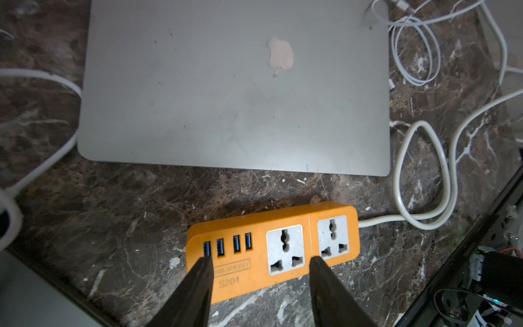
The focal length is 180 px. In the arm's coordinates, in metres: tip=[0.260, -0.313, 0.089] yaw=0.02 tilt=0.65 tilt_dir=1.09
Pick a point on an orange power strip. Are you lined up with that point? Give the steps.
Orange power strip: at (287, 235)
Spot straight below the gripper: (238, 239)
Offset right in the image: about 0.044 m
Offset up in the image: about -0.002 m
Image right, in the arm's axes = (cos(yaw), sin(yaw)) = (cos(0.02), sin(0.02)) = (1.000, 0.020)
Image up, in the arm's axes = (-sin(yaw), cos(yaw)) = (-0.020, 1.000)
Move = offset right * image right + offset up * image up = 0.044 * (1.000, 0.020) + (-0.002) * (-0.020, 1.000) = (0.044, -0.001) m
Goal = tip + move = (0.260, -0.313) + (0.044, -0.001) = (0.304, -0.314) m
Length of the move = sqrt(0.044^2 + (-0.001)^2) = 0.044 m
Lined up (within 0.02 m)? 0.044 >= 0.02, so no
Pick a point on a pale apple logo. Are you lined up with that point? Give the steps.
Pale apple logo: at (282, 56)
Spot straight below the gripper: (238, 239)
Offset right in the image: about 0.047 m
Offset up in the image: about 0.157 m
Image right, in the arm's axes = (cos(yaw), sin(yaw)) = (cos(0.02), sin(0.02)) = (1.000, 0.020)
Image up, in the arm's axes = (-sin(yaw), cos(yaw)) = (-0.020, 1.000)
Move = offset right * image right + offset up * image up = 0.047 * (1.000, 0.020) + 0.157 * (-0.020, 1.000) = (0.044, 0.158) m
Goal = tip + move = (0.260, -0.313) + (0.044, 0.158) = (0.304, -0.155) m
Length of the move = sqrt(0.044^2 + 0.158^2) = 0.164 m
Lined up (within 0.02 m)? 0.164 >= 0.02, so no
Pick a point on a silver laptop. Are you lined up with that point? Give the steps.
Silver laptop: at (249, 84)
Spot straight below the gripper: (238, 239)
Offset right in the image: about 0.013 m
Offset up in the image: about 0.125 m
Image right, in the arm's axes = (cos(yaw), sin(yaw)) = (cos(0.02), sin(0.02)) = (1.000, 0.020)
Image up, in the arm's axes = (-sin(yaw), cos(yaw)) = (-0.020, 1.000)
Move = offset right * image right + offset up * image up = 0.013 * (1.000, 0.020) + 0.125 * (-0.020, 1.000) = (0.010, 0.125) m
Goal = tip + move = (0.260, -0.313) + (0.010, 0.125) = (0.270, -0.188) m
Length of the move = sqrt(0.010^2 + 0.125^2) = 0.125 m
Lined up (within 0.02 m)? 0.125 >= 0.02, so no
